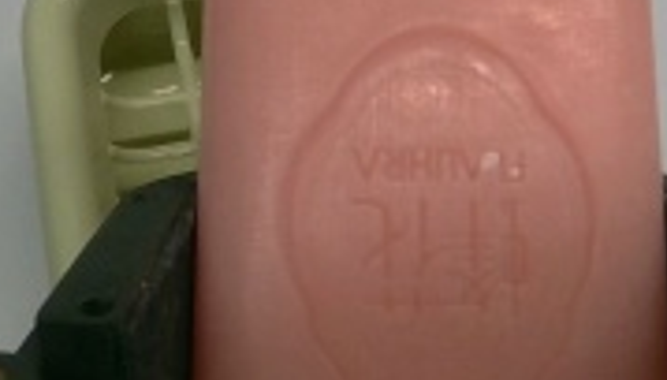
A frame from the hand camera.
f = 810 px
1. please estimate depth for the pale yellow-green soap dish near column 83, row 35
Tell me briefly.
It's roughly 13.5 cm from the lens.
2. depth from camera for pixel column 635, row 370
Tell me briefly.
About 8.3 cm from the camera.
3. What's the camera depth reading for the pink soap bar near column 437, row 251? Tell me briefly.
The pink soap bar near column 437, row 251 sits about 8.2 cm away.
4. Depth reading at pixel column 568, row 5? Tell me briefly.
It's about 8.7 cm away.
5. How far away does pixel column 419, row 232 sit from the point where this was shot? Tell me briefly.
Around 8.2 cm.
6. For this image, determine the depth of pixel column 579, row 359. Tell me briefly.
It's about 8.2 cm away.
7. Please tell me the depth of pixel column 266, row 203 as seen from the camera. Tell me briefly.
Looks like 8.3 cm.
